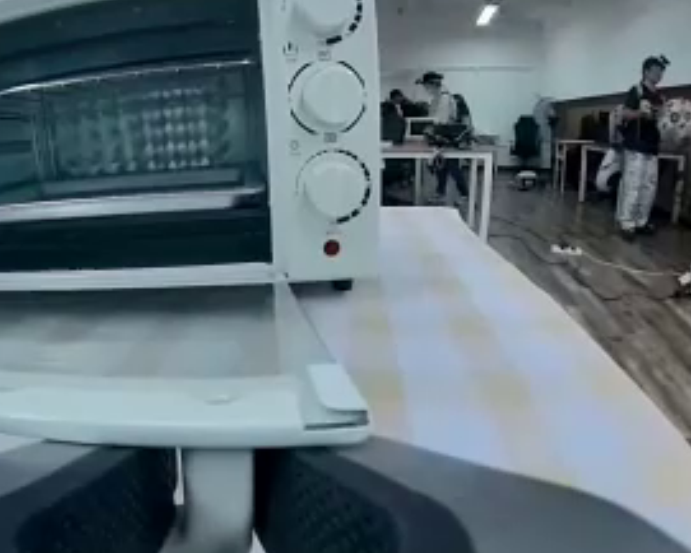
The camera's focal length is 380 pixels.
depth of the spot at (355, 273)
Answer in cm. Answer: About 28.9 cm.
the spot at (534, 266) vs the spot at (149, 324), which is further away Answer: The spot at (534, 266).
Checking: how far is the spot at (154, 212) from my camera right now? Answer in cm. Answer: About 25.6 cm.
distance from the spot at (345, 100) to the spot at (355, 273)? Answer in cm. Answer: About 12.2 cm.
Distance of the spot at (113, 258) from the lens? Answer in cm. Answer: About 25.6 cm.
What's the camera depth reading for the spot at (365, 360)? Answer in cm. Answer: About 26.0 cm.
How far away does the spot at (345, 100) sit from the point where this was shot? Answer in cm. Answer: About 23.3 cm.
